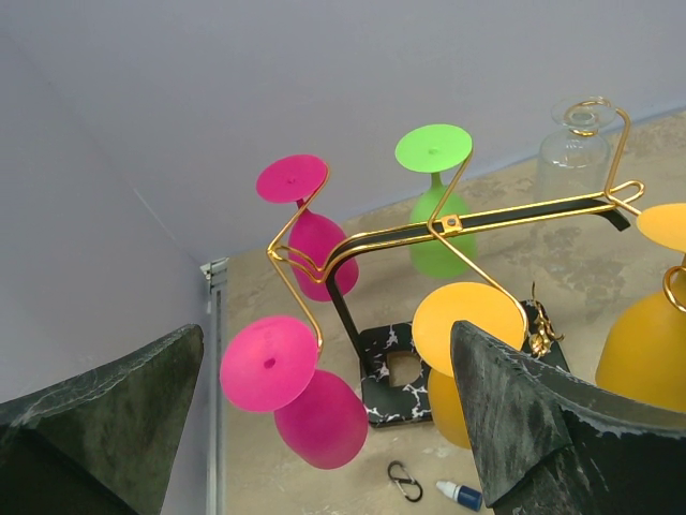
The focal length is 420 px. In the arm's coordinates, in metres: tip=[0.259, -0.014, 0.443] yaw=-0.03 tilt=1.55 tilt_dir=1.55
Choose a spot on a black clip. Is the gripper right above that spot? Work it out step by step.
Black clip: at (397, 480)
Going straight down, the gripper lands: below the picture
Error right in the picture ~ -0.038 m
Error up in the picture ~ 0.052 m
Picture right, in the arm's axes = (cos(yaw), sin(yaw)) = (cos(-0.03), sin(-0.03)) = (1.000, -0.030)
Picture up, in the arm's axes = (-sin(yaw), cos(yaw)) = (0.030, 1.000)
Move = error right * picture right + error up * picture up = -0.038 * (1.000, -0.030) + 0.052 * (0.030, 1.000) = (-0.036, 0.053) m
Goal = tip + move = (0.259, -0.014) + (-0.036, 0.053) = (0.223, 0.039) m
Distance to move = sqrt((-0.036)**2 + 0.053**2) = 0.064 m
Lined up (within 0.02 m)? 0.064 >= 0.02, so no
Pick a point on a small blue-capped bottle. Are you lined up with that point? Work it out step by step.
Small blue-capped bottle: at (465, 496)
Going straight down, the gripper lands: below the picture
Error right in the picture ~ 0.040 m
Error up in the picture ~ 0.027 m
Picture right, in the arm's axes = (cos(yaw), sin(yaw)) = (cos(-0.03), sin(-0.03)) = (1.000, -0.030)
Picture up, in the arm's axes = (-sin(yaw), cos(yaw)) = (0.030, 1.000)
Move = error right * picture right + error up * picture up = 0.040 * (1.000, -0.030) + 0.027 * (0.030, 1.000) = (0.041, 0.026) m
Goal = tip + move = (0.259, -0.014) + (0.041, 0.026) = (0.300, 0.012) m
Distance to move = sqrt(0.041**2 + 0.026**2) = 0.049 m
Lined up (within 0.02 m)? 0.049 >= 0.02, so no
